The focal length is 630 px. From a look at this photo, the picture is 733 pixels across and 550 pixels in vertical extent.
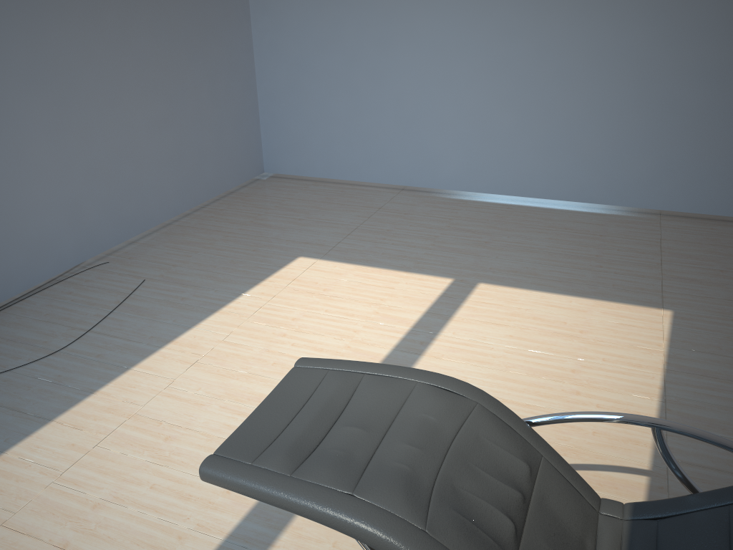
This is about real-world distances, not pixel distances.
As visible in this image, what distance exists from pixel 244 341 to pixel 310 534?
153 centimetres

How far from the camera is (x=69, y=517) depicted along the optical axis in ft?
8.15

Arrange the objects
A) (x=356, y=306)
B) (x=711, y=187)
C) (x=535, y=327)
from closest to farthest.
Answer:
(x=535, y=327) < (x=356, y=306) < (x=711, y=187)

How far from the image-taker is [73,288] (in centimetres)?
442

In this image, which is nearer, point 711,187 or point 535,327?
point 535,327

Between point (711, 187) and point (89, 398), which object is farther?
point (711, 187)

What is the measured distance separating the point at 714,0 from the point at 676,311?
8.42ft

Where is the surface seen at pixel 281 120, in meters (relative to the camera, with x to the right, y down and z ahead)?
(-0.88, -1.61, 6.62)

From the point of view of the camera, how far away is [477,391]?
203cm

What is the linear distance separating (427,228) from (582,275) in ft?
4.60

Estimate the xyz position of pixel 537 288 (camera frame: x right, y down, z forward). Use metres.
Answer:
(1.15, 0.09, 4.27)

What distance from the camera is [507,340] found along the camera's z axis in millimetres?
3648

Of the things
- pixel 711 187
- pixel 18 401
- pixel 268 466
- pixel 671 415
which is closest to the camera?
pixel 268 466

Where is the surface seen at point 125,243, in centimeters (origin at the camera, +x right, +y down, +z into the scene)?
(-194, -25, 512)

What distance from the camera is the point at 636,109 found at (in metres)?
5.30

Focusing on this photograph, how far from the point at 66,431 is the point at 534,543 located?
2.24m

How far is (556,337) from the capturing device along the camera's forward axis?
3666 mm

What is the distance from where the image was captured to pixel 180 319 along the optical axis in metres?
3.97

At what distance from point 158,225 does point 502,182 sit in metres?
3.14

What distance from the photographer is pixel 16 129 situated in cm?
407

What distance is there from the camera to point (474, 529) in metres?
1.62

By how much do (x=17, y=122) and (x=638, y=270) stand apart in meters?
4.29

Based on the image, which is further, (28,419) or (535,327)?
(535,327)
